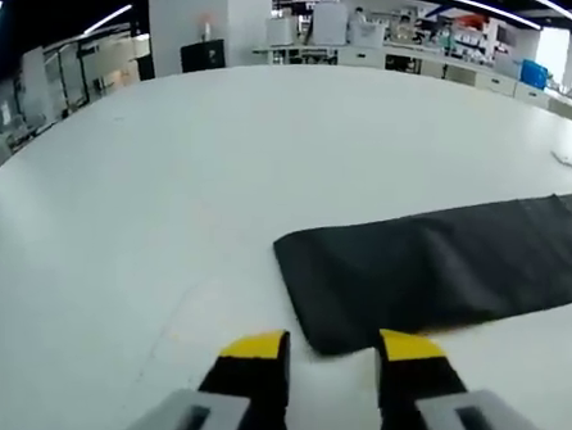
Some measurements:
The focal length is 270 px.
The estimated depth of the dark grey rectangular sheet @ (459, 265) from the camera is 15.3 cm.
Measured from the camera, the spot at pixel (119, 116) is 60.6 cm away.
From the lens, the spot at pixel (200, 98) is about 58.7 cm away.
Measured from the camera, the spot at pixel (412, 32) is 412.8 cm away.
